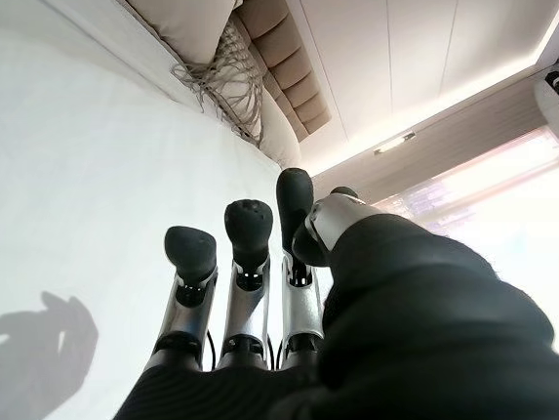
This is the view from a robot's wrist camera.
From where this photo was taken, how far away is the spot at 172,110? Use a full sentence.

The estimated depth of the spot at 172,110 from the camera is 21.9 inches.

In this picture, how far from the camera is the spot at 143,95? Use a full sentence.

In camera coordinates, the spot at 143,95 has a depth of 19.7 inches.

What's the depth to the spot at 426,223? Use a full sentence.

By my estimate, the spot at 426,223 is 95.2 inches from the camera.

